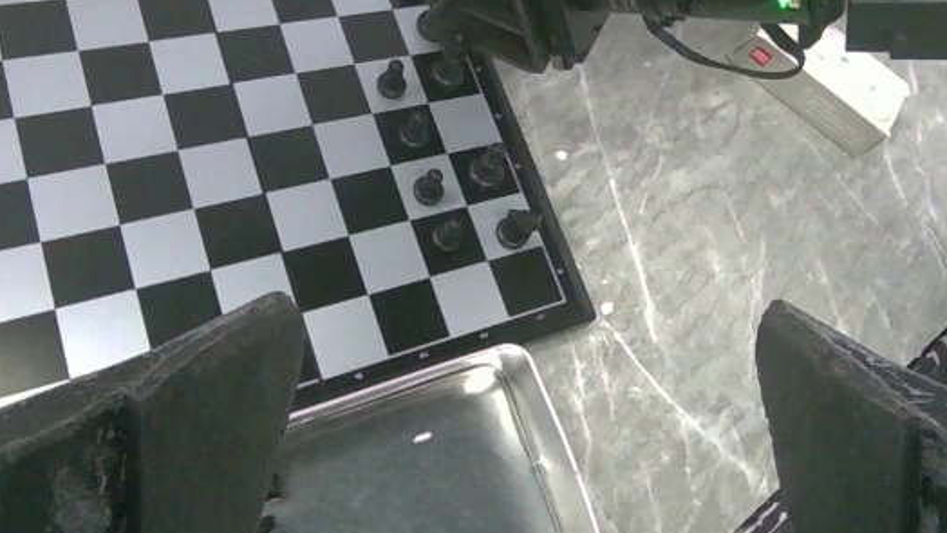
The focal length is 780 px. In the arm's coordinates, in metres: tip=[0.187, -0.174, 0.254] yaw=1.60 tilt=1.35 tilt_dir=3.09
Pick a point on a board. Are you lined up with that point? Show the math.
Board: pixel (158, 168)
Going straight down, the gripper lands at: (370, 473)
Gap right in the picture ~ -0.115 m
Gap up in the picture ~ 0.130 m
Picture right, in the arm's axes = (cos(yaw), sin(yaw)) = (cos(1.60), sin(1.60)) = (-0.029, 1.000)
Picture up, in the arm's axes = (-sin(yaw), cos(yaw)) = (-1.000, -0.029)
Move = gap right * picture right + gap up * picture up = -0.115 * (-0.029, 1.000) + 0.130 * (-1.000, -0.029) = (-0.127, -0.119) m
Target = tip + move = (0.187, -0.174) + (-0.127, -0.119) = (0.060, -0.293) m
Distance to move = sqrt((-0.127)**2 + (-0.119)**2) = 0.174 m
Lined up (within 0.02 m)? 0.174 >= 0.02, so no
